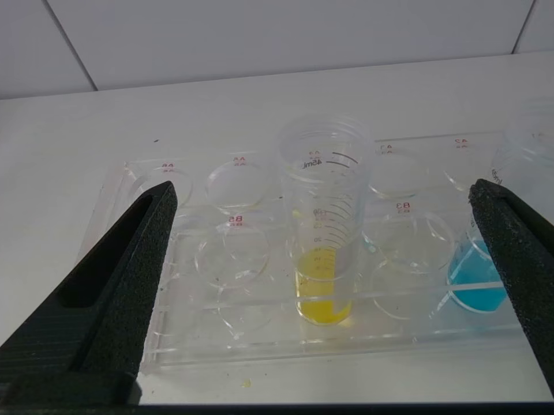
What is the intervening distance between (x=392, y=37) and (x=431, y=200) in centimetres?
16.9

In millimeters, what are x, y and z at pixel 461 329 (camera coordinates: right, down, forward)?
(101, 67, 197)

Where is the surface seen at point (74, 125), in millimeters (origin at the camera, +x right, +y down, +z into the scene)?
(-181, -73, 339)

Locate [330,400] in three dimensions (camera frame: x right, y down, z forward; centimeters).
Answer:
(2.7, 9.7, 18.6)

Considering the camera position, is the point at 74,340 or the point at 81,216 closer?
the point at 74,340

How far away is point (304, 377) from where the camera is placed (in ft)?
0.64

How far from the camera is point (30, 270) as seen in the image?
0.25 metres

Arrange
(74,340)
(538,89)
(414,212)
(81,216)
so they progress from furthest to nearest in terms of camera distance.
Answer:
1. (538,89)
2. (81,216)
3. (414,212)
4. (74,340)

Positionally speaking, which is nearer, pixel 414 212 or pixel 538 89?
pixel 414 212

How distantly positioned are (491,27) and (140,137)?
32.6 cm

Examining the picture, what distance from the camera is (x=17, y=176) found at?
12.11 inches

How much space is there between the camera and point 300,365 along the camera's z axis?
0.648ft

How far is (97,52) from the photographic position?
340 mm

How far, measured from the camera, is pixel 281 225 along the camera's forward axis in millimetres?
251

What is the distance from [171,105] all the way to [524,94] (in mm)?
310

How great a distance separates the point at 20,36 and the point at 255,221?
26.8 centimetres

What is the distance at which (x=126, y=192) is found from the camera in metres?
0.28

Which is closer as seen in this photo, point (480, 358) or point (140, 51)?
point (480, 358)

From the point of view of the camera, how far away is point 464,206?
0.24 meters

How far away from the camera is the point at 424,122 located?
0.30m

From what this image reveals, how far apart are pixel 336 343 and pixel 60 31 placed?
0.34 m

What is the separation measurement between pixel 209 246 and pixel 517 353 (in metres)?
0.19

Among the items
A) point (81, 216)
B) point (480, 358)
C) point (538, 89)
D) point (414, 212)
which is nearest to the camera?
point (480, 358)
